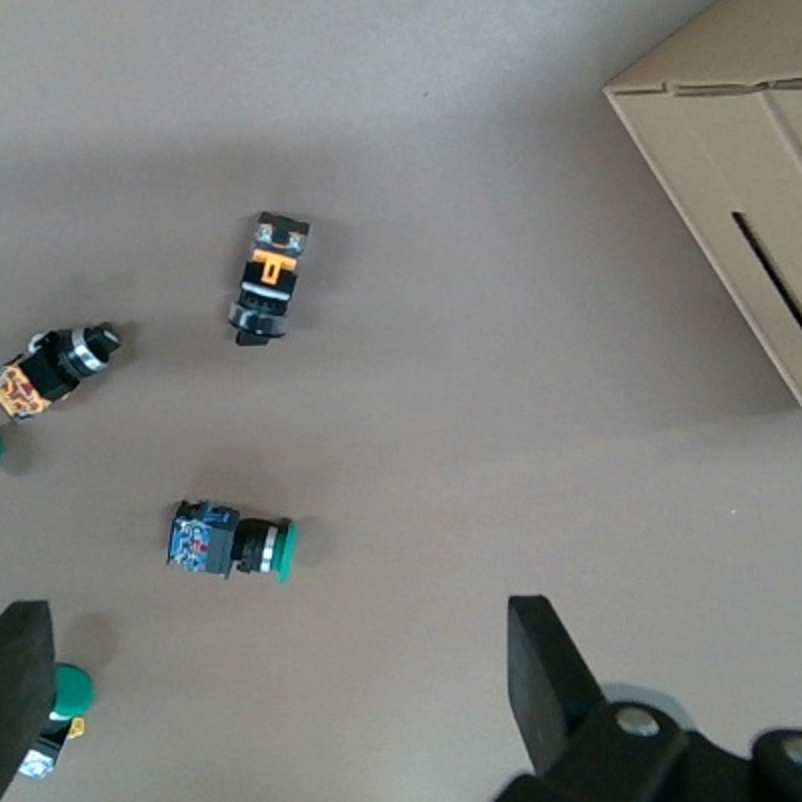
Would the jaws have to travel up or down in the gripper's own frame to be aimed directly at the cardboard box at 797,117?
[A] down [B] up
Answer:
[B] up
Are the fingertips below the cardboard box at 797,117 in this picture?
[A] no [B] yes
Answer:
[B] yes
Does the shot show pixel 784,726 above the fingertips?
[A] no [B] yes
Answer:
[A] no
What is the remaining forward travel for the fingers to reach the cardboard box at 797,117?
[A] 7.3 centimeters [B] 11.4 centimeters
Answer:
[B] 11.4 centimeters
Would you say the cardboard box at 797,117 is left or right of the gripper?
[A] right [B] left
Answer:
[A] right
